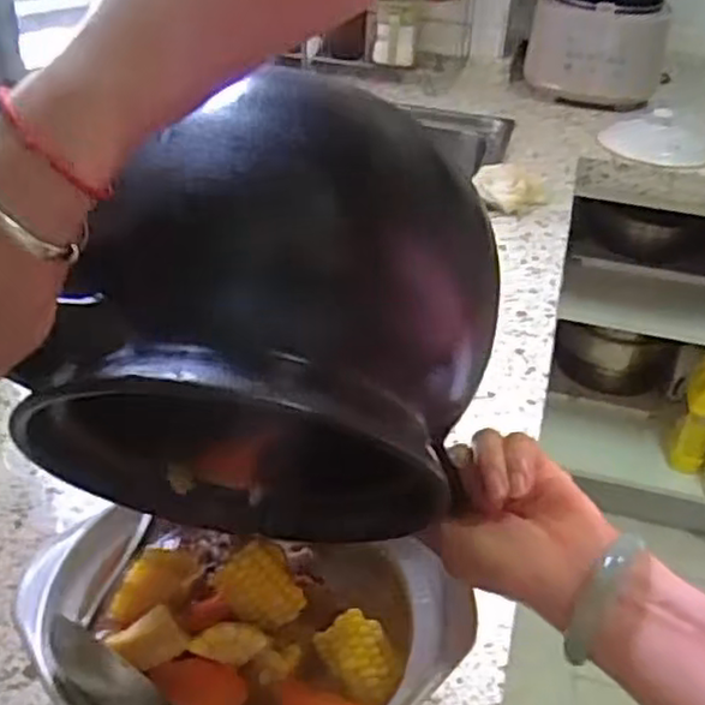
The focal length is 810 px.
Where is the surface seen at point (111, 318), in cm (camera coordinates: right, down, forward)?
(-9.7, -1.3, 32.8)

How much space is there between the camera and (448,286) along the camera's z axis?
38.1 centimetres

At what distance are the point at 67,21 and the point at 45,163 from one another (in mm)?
1151

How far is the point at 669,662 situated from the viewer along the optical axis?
13.65 inches

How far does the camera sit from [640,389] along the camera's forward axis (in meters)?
1.82

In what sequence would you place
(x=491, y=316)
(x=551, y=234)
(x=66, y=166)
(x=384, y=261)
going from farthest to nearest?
(x=551, y=234) → (x=491, y=316) → (x=384, y=261) → (x=66, y=166)

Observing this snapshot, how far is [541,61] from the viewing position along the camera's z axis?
4.636 feet

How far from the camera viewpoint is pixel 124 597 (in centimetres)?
43.8

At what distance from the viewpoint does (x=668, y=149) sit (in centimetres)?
128.5

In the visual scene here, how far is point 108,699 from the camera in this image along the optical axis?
1.222ft

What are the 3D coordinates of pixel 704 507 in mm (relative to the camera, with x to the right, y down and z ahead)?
(710, 312, 1623)

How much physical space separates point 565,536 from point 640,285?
127.6 cm

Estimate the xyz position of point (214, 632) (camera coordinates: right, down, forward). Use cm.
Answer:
(-6.9, 14.0, 40.5)

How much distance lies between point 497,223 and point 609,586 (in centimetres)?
74.2

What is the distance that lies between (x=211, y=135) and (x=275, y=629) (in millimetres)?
265

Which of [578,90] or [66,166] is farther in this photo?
[578,90]

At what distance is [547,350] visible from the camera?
81.4 cm

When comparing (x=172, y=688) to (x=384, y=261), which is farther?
(x=172, y=688)

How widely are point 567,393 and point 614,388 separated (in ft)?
0.36

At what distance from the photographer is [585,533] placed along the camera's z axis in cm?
38.6

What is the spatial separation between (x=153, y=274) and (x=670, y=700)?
0.28 m

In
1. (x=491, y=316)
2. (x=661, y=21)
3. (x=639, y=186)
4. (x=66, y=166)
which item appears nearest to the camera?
(x=66, y=166)

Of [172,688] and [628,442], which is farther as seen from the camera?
[628,442]
